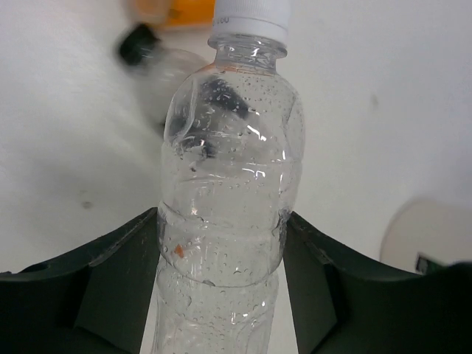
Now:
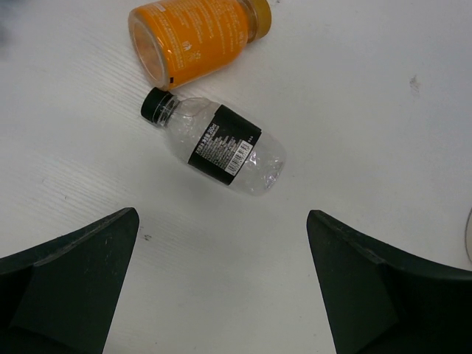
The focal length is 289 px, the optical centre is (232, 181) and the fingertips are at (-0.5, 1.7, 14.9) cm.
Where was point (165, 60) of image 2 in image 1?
out of view
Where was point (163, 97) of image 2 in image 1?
[144, 38]
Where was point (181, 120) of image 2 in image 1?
[165, 74]
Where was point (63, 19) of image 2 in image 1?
out of view
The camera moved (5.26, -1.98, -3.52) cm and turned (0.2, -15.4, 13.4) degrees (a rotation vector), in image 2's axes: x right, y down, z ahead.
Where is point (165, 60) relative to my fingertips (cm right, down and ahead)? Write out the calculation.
In image 1: out of view, so can't triangulate
Estimated depth ~ 20.9 cm
Right of the camera ~ -4.9 cm
Down from the camera ~ -8.9 cm
Offset = (right, down, depth) - fingertips = (-4.9, -8.9, 20.9) - (-0.5, 1.7, 14.9) = (-4.4, -10.6, 6.0) cm
Between the fingers? no
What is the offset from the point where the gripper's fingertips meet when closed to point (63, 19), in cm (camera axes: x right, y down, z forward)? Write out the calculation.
In image 1: out of view, so can't triangulate
Estimated depth ~ 24.5 cm
Right of the camera ~ -14.6 cm
Down from the camera ~ -13.9 cm
Offset = (right, down, depth) - fingertips = (-14.6, -13.9, 24.5) - (-0.5, 1.7, 14.9) = (-14.1, -15.6, 9.6) cm
Between the fingers? no
